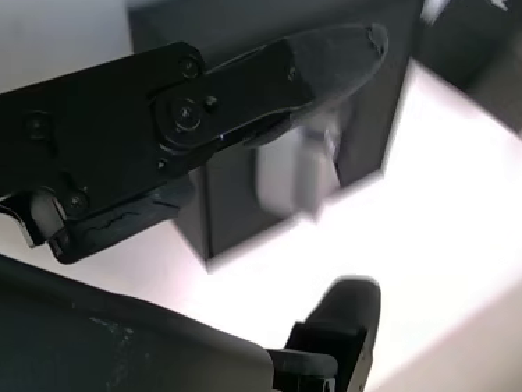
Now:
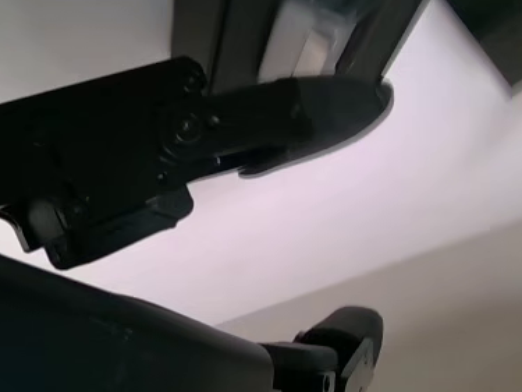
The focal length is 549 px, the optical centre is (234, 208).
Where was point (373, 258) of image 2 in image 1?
[424, 336]
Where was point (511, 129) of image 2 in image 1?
out of view
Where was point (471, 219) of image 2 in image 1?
[511, 269]
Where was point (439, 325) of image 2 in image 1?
[513, 388]
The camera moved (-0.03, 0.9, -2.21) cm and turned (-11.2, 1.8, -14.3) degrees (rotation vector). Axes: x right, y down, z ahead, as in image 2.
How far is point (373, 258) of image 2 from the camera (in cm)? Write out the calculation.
Same point in image 1: (424, 336)
Lens distortion: small
Without the rotation = (424, 336) rotated by (11.2, -1.8, 14.3) degrees = (376, 266)
Disparity in y = 266 - 258 = 8 px, too small to triangulate
Depth ≈ 79.6 cm
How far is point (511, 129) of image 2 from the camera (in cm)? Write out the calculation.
Same point in image 1: out of view, so can't triangulate
Depth ≈ 51.8 cm
